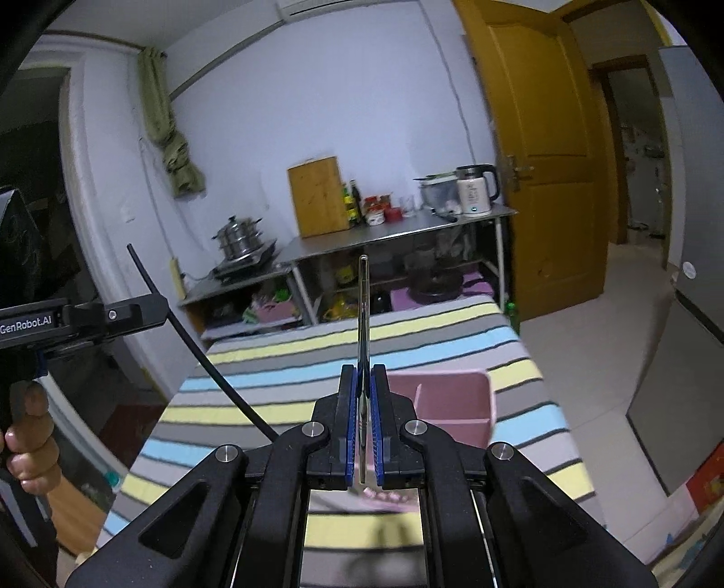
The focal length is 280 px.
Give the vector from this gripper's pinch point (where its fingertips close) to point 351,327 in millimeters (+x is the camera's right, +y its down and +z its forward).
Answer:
(-20, 19, 515)

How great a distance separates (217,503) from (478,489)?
7.1 cm

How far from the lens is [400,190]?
154.0cm

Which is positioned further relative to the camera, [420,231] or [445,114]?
[445,114]

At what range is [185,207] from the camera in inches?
59.07

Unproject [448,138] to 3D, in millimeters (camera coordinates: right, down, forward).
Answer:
(524, -973, 1384)

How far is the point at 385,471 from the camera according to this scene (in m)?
0.067

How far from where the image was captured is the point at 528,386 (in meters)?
0.350

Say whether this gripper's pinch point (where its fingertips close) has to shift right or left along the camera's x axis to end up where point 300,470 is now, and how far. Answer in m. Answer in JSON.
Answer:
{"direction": "left", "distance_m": 0.017}

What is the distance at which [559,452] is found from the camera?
0.238 metres

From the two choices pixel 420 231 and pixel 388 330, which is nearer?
pixel 388 330

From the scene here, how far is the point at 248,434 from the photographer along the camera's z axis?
0.415m

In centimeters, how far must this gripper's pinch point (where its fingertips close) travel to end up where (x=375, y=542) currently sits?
24.6

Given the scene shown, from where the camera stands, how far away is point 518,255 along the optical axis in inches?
51.88

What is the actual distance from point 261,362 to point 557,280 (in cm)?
165.3

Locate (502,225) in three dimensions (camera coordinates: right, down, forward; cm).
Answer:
(76.5, -42.0, 131.9)

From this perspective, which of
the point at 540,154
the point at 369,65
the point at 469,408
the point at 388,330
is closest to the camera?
the point at 469,408

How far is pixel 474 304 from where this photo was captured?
598 mm

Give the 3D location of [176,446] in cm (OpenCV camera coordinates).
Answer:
(-35.5, 27.9, 40.2)

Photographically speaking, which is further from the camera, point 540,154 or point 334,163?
point 334,163

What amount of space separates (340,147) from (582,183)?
4.784ft

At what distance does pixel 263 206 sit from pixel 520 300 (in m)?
1.656

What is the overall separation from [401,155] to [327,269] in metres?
0.802

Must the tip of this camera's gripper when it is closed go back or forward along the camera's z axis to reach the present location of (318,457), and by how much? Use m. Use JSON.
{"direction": "back", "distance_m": 0.058}

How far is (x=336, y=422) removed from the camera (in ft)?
0.278

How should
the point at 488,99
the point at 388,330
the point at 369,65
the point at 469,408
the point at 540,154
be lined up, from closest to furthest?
the point at 469,408, the point at 388,330, the point at 488,99, the point at 540,154, the point at 369,65

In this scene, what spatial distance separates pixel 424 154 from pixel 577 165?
93.5cm
